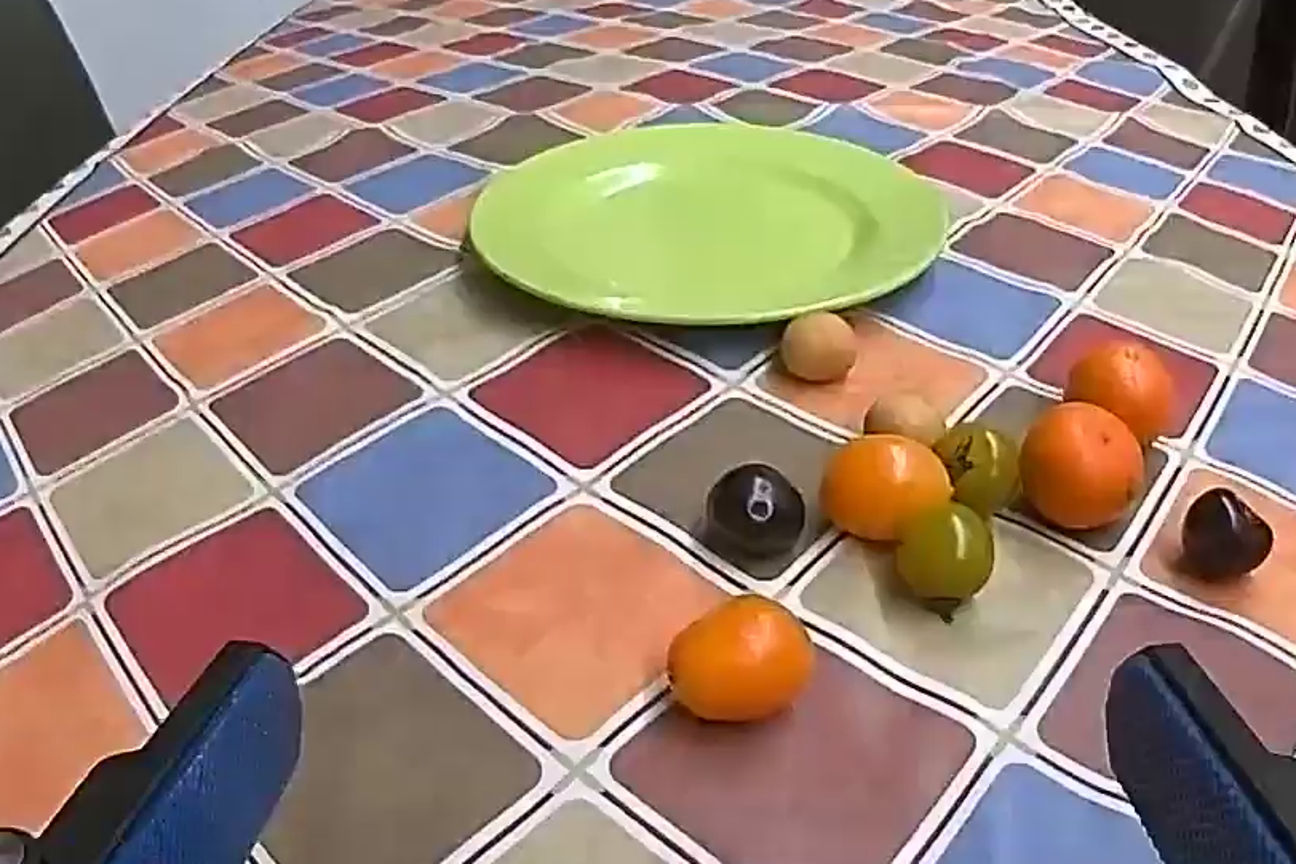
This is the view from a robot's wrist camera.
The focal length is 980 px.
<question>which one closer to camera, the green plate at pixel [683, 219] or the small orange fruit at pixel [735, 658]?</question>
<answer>the small orange fruit</answer>
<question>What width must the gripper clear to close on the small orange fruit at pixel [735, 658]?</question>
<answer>1.4 in</answer>
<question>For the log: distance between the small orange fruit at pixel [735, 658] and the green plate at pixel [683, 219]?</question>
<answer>11.3 in</answer>
